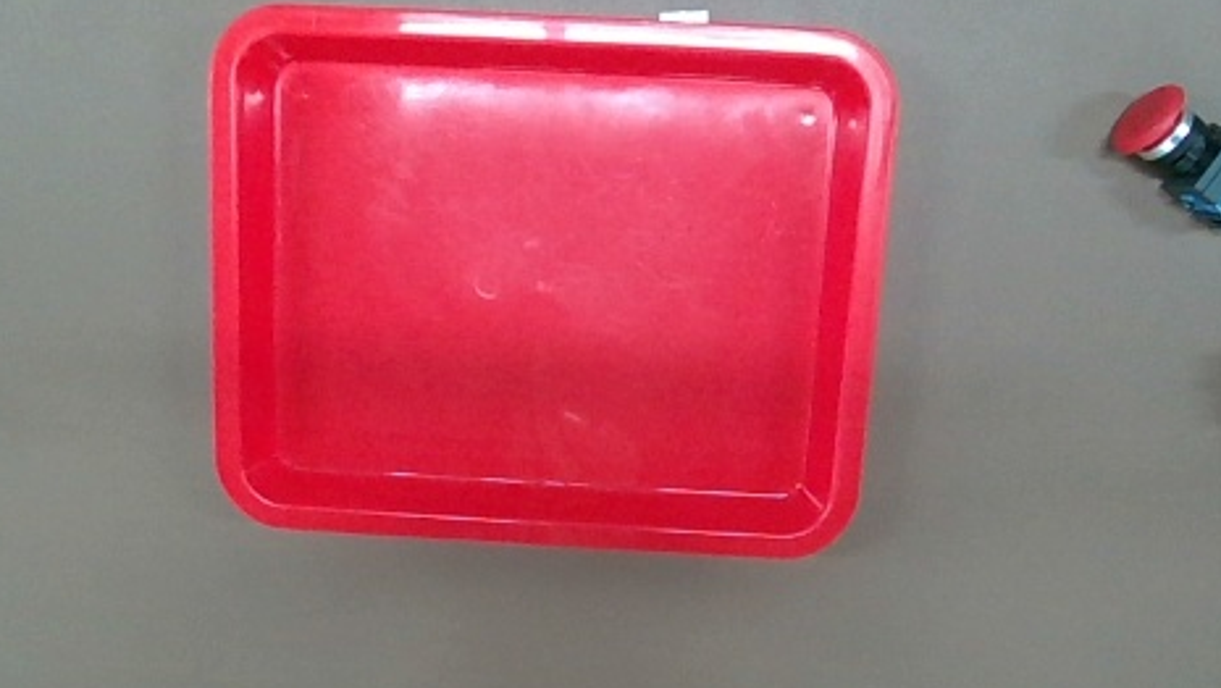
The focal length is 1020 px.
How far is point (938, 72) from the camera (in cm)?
50.8
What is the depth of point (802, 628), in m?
0.576
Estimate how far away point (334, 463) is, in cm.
56.5
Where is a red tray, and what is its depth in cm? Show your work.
Position in the image: (550, 266)
Edges: (214, 259), (877, 298)
Span in the image = sqrt((877 - 214)^2 + (298 - 259)^2) = 664 px
Actual span ≈ 33.4 cm
Distance = focal length * actual span / span in the image = 1020 * 33.4 / 664 = 51.3 cm
